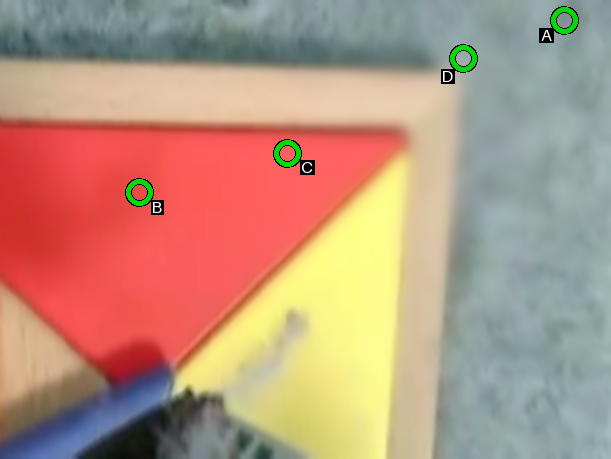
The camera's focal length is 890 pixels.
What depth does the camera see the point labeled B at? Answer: 6.0 in
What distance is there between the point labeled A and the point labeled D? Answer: 0.9 in
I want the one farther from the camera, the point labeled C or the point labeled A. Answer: The point labeled A
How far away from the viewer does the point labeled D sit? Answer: 7.0 in
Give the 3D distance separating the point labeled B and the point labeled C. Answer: 1.1 in
